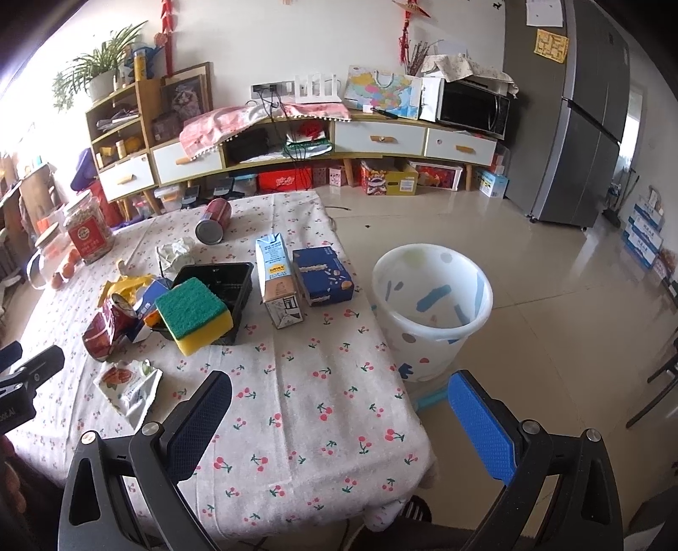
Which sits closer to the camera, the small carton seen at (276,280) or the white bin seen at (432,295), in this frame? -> The small carton is closest.
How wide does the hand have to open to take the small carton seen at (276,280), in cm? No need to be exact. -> The small carton seen at (276,280): about 4 cm.
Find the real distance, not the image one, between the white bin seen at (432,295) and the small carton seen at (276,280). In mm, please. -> It's about 331 mm.
